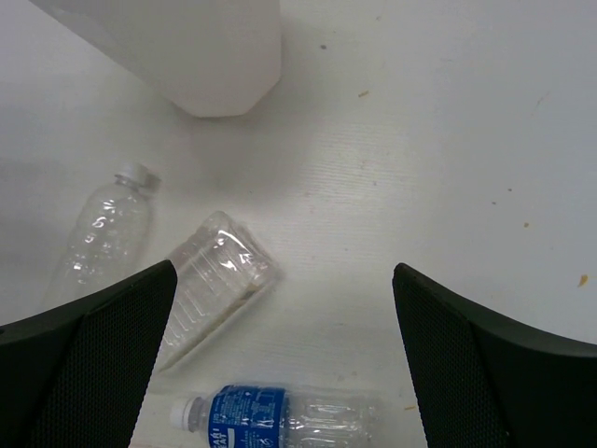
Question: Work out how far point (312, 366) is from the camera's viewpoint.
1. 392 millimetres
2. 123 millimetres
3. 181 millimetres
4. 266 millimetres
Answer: 1

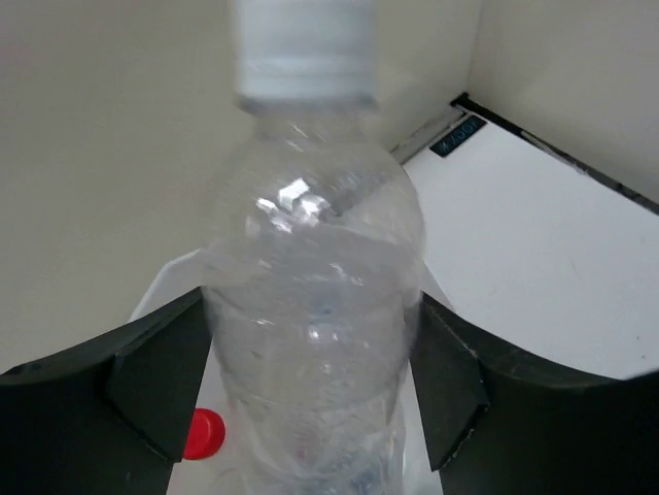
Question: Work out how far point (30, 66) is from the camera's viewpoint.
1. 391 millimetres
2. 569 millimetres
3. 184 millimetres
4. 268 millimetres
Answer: 4

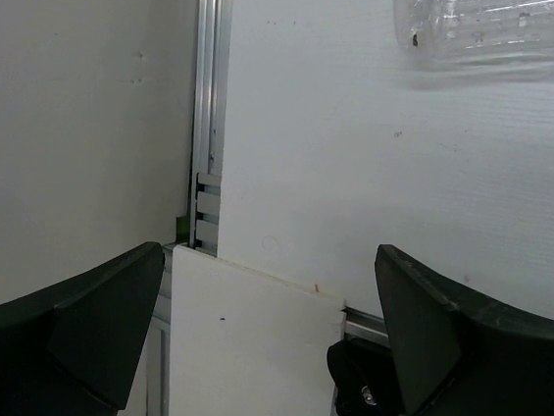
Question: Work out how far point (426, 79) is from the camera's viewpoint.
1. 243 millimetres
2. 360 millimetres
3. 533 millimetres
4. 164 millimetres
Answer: 1

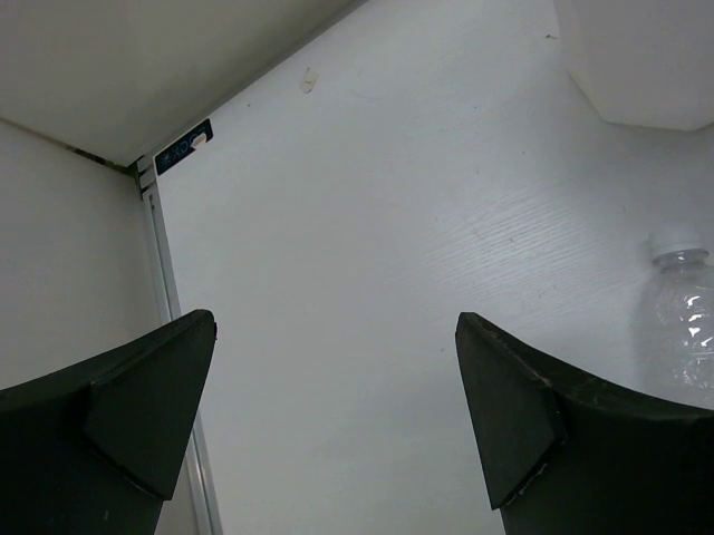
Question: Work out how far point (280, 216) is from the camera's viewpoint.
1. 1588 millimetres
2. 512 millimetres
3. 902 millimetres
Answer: 2

